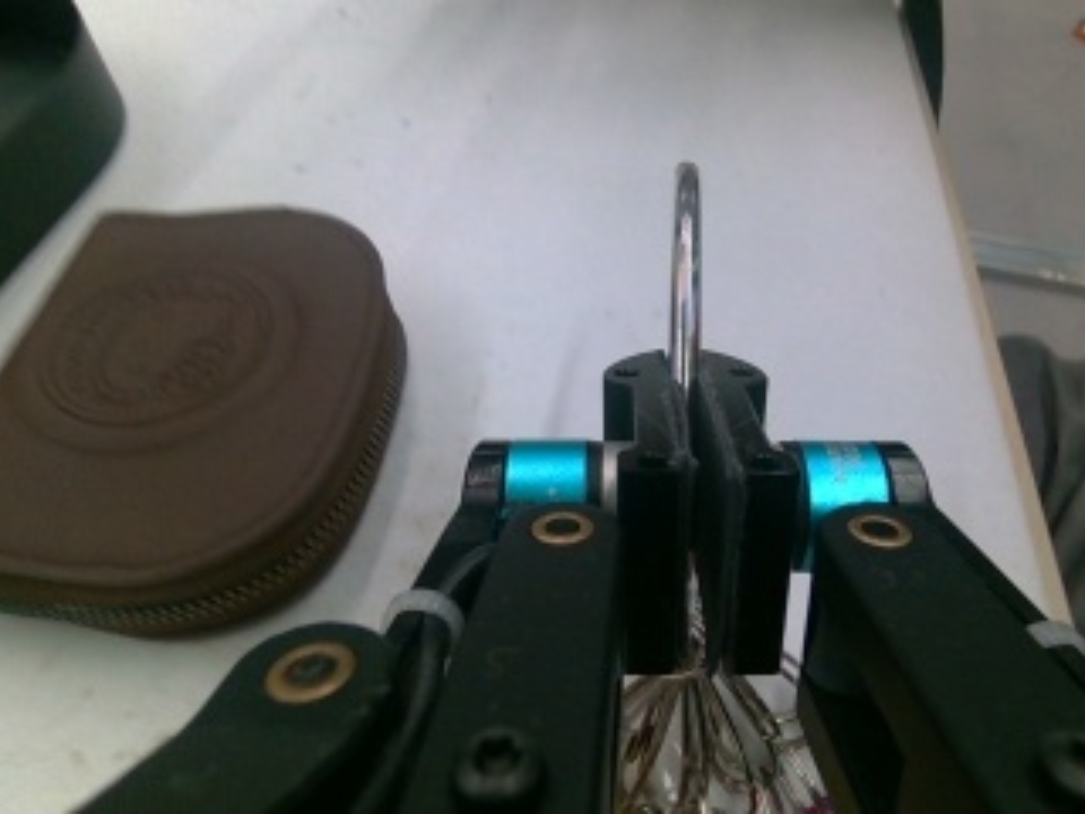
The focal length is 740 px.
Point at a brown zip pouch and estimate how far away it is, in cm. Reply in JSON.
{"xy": [137, 503], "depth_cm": 14.1}
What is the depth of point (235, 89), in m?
0.273
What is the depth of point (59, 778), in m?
0.138
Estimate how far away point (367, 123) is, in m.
0.266
